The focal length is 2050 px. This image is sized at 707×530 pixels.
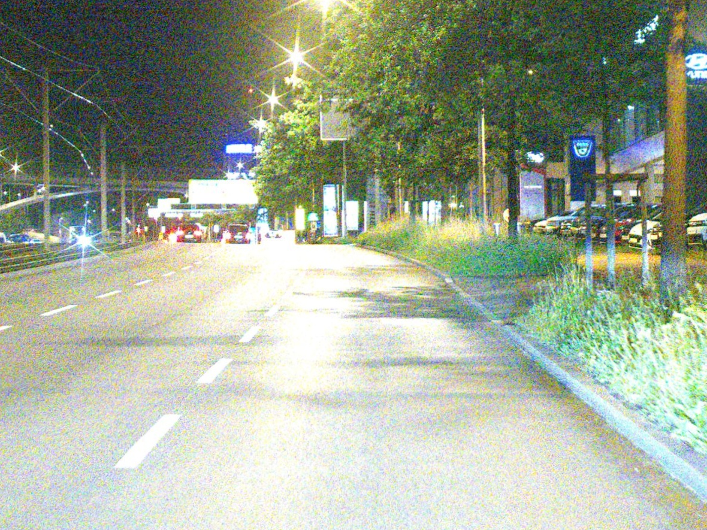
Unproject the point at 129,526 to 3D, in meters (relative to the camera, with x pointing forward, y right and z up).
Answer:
(9.82, -1.07, -1.24)

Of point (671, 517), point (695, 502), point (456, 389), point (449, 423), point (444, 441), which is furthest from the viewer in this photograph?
point (456, 389)

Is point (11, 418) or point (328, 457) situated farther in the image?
point (11, 418)

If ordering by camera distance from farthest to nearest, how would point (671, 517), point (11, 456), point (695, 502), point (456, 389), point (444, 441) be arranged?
point (456, 389)
point (444, 441)
point (11, 456)
point (695, 502)
point (671, 517)

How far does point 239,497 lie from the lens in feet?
35.5

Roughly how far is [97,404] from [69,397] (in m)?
0.63

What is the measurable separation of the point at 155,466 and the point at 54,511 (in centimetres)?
184

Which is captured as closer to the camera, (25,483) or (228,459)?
(25,483)

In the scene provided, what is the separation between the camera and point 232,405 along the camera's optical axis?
51.9 feet

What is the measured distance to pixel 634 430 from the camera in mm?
14101

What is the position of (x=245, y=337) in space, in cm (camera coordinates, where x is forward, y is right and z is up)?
(2406, -127, -84)

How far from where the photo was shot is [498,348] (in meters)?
22.6

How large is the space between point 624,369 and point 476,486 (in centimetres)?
593

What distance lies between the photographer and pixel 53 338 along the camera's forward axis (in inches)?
934

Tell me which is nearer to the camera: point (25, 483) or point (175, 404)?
point (25, 483)

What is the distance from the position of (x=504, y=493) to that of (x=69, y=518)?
239 cm

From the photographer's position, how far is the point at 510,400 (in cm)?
1626

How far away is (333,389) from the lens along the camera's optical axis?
17188 millimetres

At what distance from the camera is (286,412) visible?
1521 centimetres

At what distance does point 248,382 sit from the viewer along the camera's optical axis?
58.0ft

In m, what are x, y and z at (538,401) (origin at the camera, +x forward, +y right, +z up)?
(16.23, 1.46, -1.07)

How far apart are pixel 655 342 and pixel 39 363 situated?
19.3 ft

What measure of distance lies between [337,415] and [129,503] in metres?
4.60
